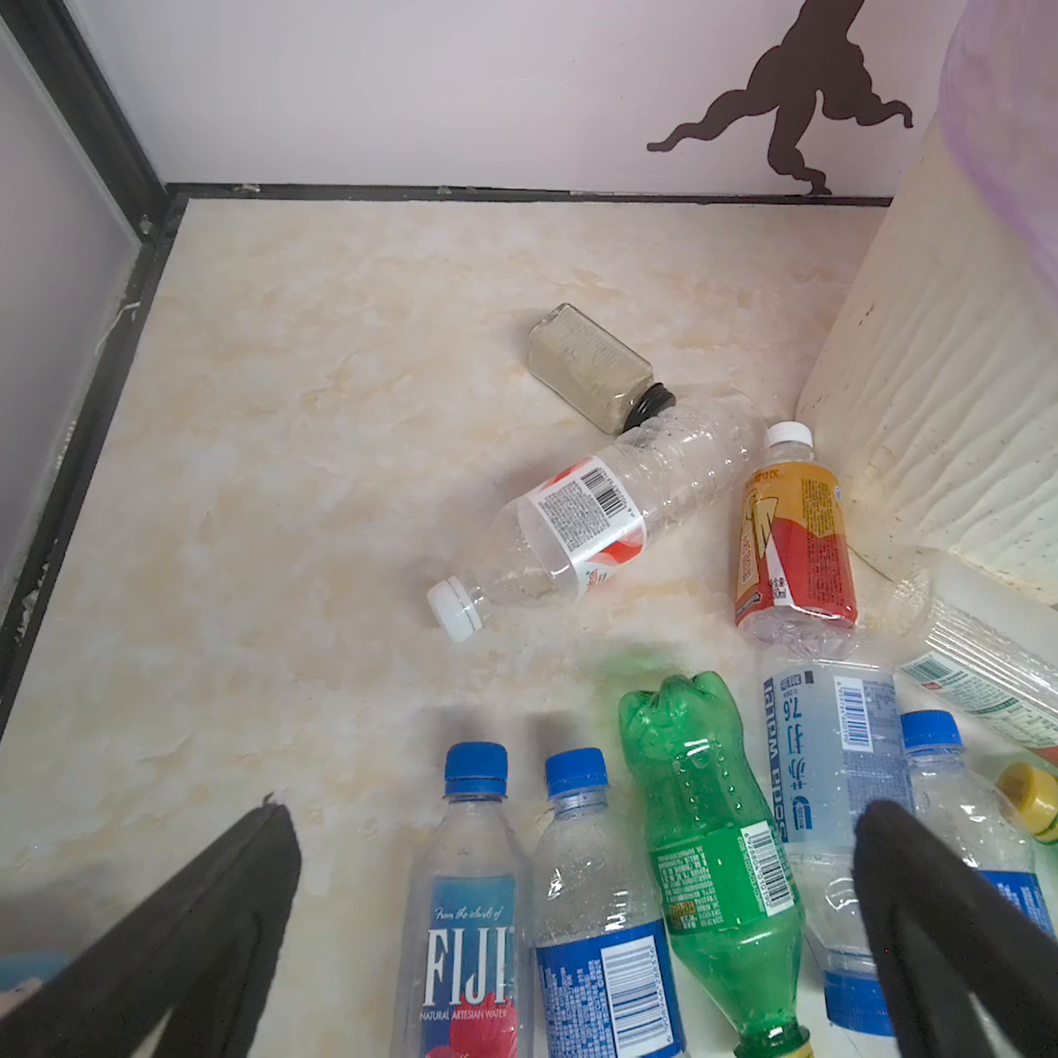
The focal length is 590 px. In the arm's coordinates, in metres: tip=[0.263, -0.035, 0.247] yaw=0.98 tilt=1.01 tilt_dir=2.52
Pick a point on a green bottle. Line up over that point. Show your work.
Green bottle: at (732, 901)
Spot straight below the gripper: (546, 874)
Gap right in the picture ≈ 0.077 m
Gap up in the picture ≈ -0.010 m
Picture right, in the arm's axes = (cos(yaw), sin(yaw)) = (cos(0.98), sin(0.98)) = (0.557, 0.830)
Picture up, in the arm's axes = (-sin(yaw), cos(yaw)) = (-0.830, 0.557)
Move = gap right × picture right + gap up × picture up = 0.077 × (0.557, 0.830) + (-0.010) × (-0.830, 0.557) = (0.051, 0.058) m
Target = tip + move = (0.263, -0.035) + (0.051, 0.058) = (0.314, 0.023) m
Length of the move = √(0.051² + 0.058²) = 0.077 m
Already lined up (within 0.02 m)? 0.077 ≥ 0.02, so no
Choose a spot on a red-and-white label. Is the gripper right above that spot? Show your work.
Red-and-white label: at (585, 504)
Spot straight below the gripper: (546, 874)
Gap right in the picture ≈ 0.019 m
Gap up in the picture ≈ 0.163 m
Picture right, in the arm's axes = (cos(yaw), sin(yaw)) = (cos(0.98), sin(0.98)) = (0.557, 0.830)
Picture up, in the arm's axes = (-sin(yaw), cos(yaw)) = (-0.830, 0.557)
Move = gap right × picture right + gap up × picture up = 0.019 × (0.557, 0.830) + 0.163 × (-0.830, 0.557) = (-0.125, 0.107) m
Target = tip + move = (0.263, -0.035) + (-0.125, 0.107) = (0.138, 0.072) m
Length of the move = √((-0.125)² + 0.107²) = 0.165 m
Lined up (within 0.02 m)? 0.165 ≥ 0.02, so no
